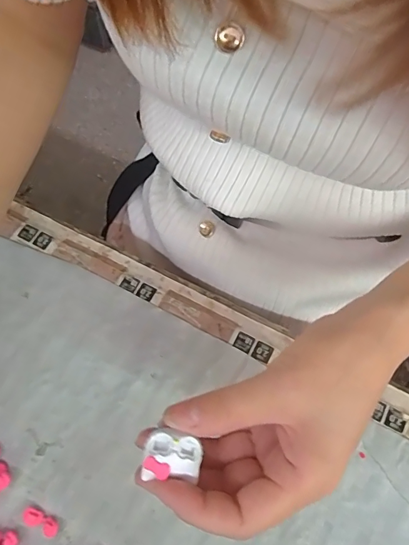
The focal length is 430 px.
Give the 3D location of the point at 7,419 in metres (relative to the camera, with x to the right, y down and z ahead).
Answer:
(-0.132, 0.099, 0.288)

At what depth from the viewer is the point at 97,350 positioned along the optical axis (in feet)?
1.001

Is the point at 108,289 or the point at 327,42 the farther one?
the point at 108,289

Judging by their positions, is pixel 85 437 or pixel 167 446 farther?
pixel 85 437

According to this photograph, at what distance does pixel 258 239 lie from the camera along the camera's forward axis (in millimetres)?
332

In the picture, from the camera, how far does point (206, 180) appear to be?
0.297 m

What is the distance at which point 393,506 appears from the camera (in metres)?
0.264

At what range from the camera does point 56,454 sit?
280 millimetres

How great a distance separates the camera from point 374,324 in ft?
0.637

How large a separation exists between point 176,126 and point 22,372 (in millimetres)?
205

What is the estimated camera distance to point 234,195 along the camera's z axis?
0.952ft

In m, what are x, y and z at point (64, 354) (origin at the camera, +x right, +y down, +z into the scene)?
(-0.099, 0.058, 0.304)

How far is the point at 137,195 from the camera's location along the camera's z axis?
0.410 metres

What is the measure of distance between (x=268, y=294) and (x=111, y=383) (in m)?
0.138

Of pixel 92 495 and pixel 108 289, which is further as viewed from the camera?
pixel 108 289

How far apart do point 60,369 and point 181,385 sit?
0.085 metres

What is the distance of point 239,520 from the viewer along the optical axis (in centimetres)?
17.4

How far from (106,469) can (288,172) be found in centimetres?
22.4

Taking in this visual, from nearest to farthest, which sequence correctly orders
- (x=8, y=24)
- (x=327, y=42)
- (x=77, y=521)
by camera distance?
(x=327, y=42)
(x=77, y=521)
(x=8, y=24)

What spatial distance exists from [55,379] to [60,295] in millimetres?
62

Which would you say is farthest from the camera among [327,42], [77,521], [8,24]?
[8,24]

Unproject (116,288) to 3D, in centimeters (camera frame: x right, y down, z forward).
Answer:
(-6.7, 1.2, 32.4)

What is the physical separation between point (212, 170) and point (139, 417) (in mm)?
175
